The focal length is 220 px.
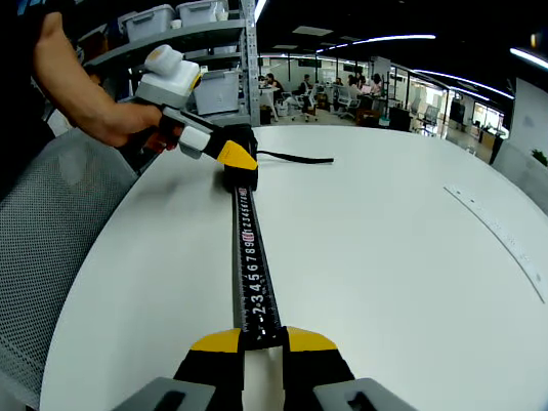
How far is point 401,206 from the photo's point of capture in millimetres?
262

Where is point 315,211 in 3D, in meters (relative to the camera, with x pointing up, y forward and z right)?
(-0.007, 0.252, 0.050)

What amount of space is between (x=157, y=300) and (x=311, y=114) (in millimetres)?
4913

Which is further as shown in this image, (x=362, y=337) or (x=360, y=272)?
(x=360, y=272)

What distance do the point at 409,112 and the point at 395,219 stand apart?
5.39 metres

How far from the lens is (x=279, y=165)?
37.2cm

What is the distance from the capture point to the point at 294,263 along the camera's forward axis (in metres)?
0.18

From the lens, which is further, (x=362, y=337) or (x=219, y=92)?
(x=219, y=92)

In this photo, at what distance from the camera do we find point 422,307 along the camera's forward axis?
0.13 meters

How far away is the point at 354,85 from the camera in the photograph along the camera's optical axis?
175.81 inches

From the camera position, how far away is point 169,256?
19.2 cm

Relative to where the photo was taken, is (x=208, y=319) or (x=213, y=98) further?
(x=213, y=98)

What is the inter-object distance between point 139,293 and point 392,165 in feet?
1.50

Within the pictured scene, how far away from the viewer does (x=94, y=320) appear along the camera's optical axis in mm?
120

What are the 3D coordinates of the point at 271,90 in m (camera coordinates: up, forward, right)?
(2.301, 3.898, -0.022)

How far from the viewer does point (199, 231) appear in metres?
0.23

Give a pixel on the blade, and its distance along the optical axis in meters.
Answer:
(247,251), 0.175 meters

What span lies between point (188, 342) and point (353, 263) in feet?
0.50
